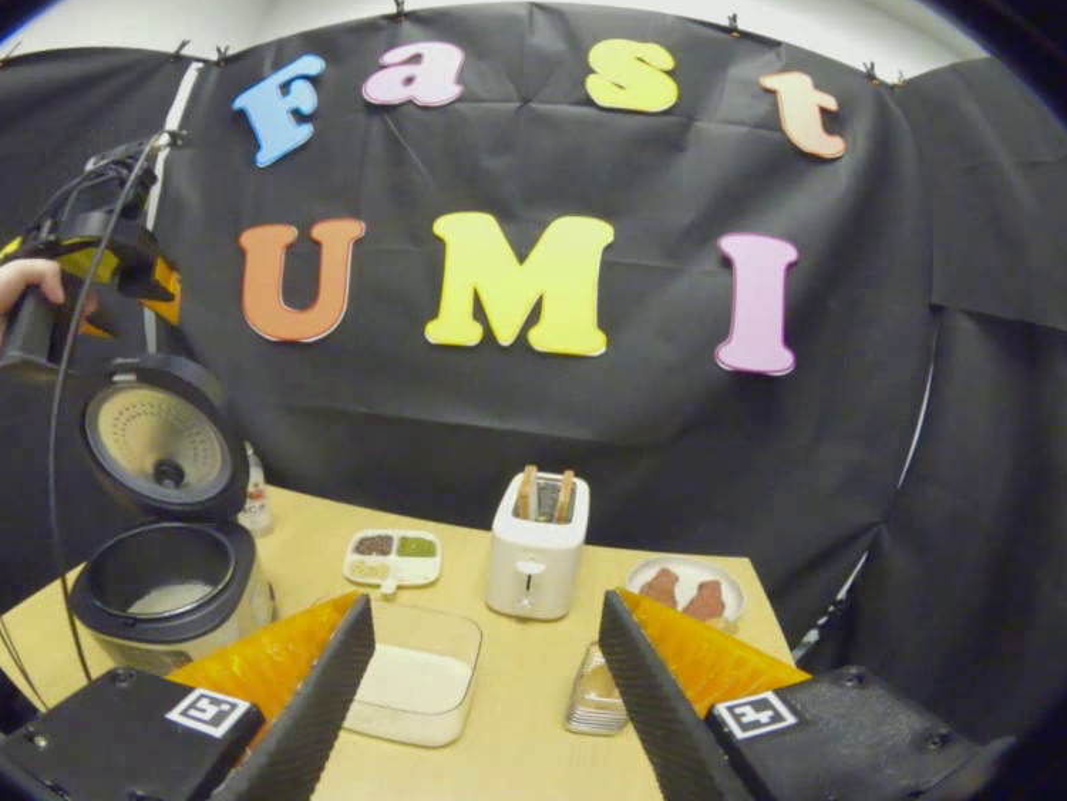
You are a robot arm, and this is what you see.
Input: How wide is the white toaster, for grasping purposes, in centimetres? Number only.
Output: 12
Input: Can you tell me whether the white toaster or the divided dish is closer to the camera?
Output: white toaster
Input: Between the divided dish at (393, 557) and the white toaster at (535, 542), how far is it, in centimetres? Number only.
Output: 29
